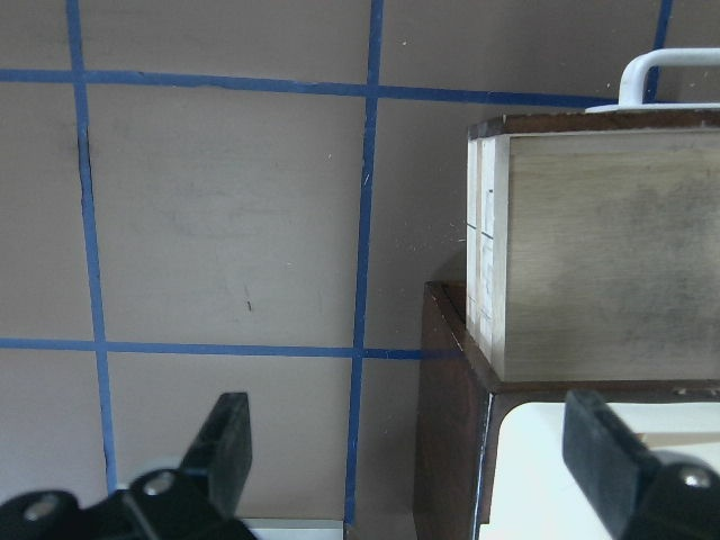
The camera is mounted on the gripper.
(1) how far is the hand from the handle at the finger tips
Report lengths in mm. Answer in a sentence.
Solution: It's 233 millimeters.
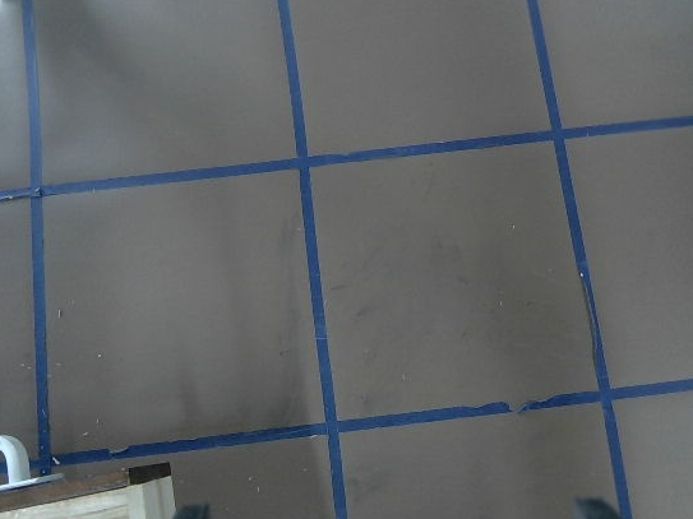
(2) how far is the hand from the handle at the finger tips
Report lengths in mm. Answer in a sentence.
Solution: It's 283 millimeters.
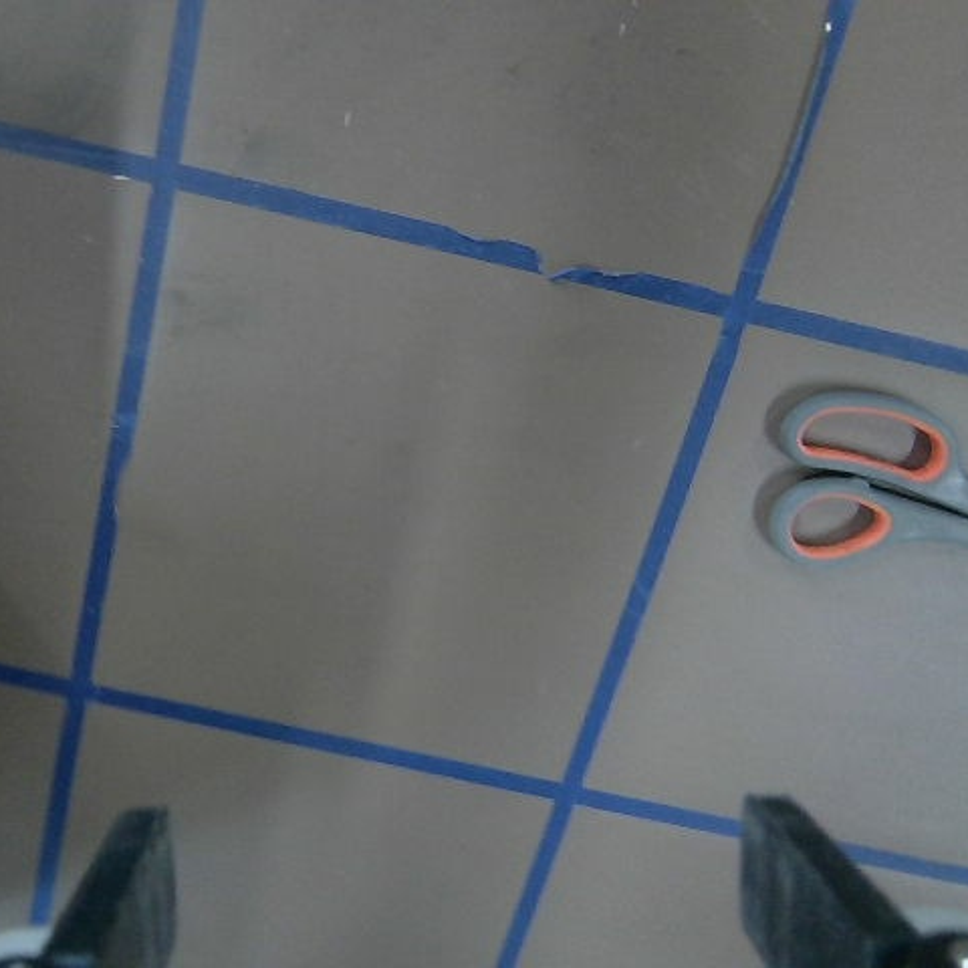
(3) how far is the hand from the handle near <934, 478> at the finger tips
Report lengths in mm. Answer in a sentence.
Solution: It's 323 millimeters.
